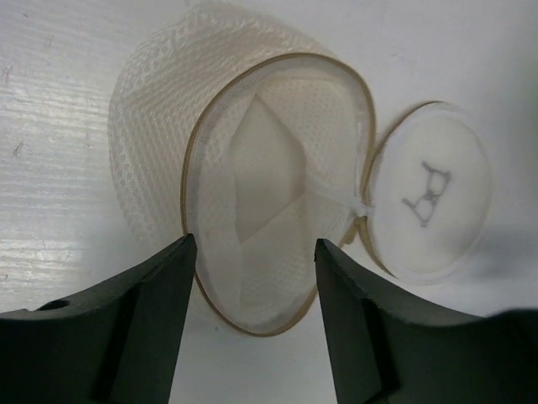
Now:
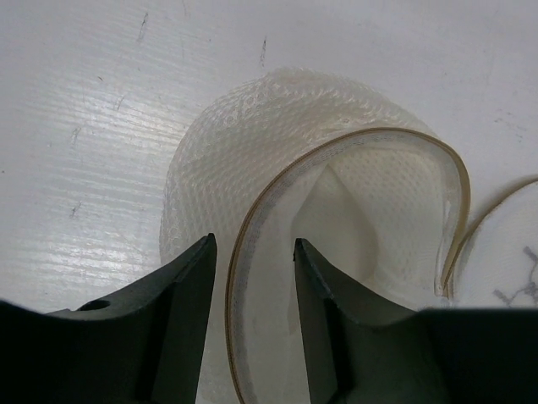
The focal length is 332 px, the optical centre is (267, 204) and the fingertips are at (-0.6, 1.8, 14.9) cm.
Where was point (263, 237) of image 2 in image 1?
[207, 155]
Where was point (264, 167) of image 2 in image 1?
[200, 97]
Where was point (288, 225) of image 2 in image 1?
[227, 144]
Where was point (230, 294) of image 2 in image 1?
[184, 210]
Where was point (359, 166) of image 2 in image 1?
[282, 92]
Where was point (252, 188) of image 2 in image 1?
[191, 118]
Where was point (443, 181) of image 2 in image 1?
[354, 104]
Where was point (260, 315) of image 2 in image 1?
[213, 228]
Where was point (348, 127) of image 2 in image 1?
[270, 55]
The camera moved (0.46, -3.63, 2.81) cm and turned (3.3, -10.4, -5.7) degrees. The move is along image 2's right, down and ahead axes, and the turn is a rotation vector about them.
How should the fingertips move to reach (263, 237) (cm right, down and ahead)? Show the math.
Same point in image 1: (207, 155)
Lens distortion: small
With the camera's turn undone = (207, 155) rotated by (-3.3, 10.4, 5.7) degrees = (272, 172)
Shift in y = 172 − 237 = -65 px
Pixels from centre = 172 − 204 = -32 px
Depth = (focal length × move down − pixels from centre × move ahead) / shift = (332 × (-3.63) − (-32) × 2.81) / (-65) = (-1205.16 − (-89.92)) / (-65) = -1115.24 / (-65) = 17.2 cm
Right of the camera = (x − centre x) × depth / focal length = (263 − 267) × 17.2 / 332 = -0.2 cm
Down from the camera = (y − centre y) × depth / focal length = (237 − 204) × 17.2 / 332 = 1.7 cm
Offset = (right, down, depth) − fingertips = (-0.2, 1.7, 17.2) − (-0.6, 1.8, 14.9) = (0.4, -0.1, 2.3) cm
Between the fingers? maybe
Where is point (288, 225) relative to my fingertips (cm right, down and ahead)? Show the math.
Same point in image 1: (227, 144)
Lens distortion: small
With the camera's turn undone = (227, 144) rotated by (-3.3, 10.4, 5.7) degrees = (293, 163)
Shift in y = 163 − 225 = -62 px
Pixels from centre = 163 − 204 = -41 px
Depth = (focal length × move down − pixels from centre × move ahead) / shift = (332 × (-3.63) − (-41) × 2.81) / (-62) = (-1205.16 − (-115.21)) / (-62) = -1089.95 / (-62) = 17.6 cm
Right of the camera = (x − centre x) × depth / focal length = (288 − 267) × 17.6 / 332 = 1.1 cm
Down from the camera = (y − centre y) × depth / focal length = (225 − 204) × 17.6 / 332 = 1.1 cm
Offset = (right, down, depth) − fingertips = (1.1, 1.1, 17.6) − (-0.6, 1.8, 14.9) = (1.7, -0.7, 2.7) cm
Between the fingers? no
